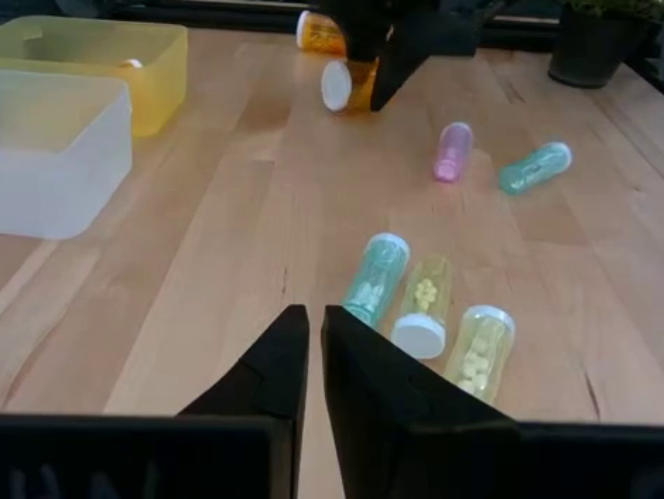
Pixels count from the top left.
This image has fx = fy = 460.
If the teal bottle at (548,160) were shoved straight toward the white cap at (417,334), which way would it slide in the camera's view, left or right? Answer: Left.
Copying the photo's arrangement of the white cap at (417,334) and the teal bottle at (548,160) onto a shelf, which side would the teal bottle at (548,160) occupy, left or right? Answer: Right.
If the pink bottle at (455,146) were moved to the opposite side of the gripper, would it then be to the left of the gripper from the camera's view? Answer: Yes.
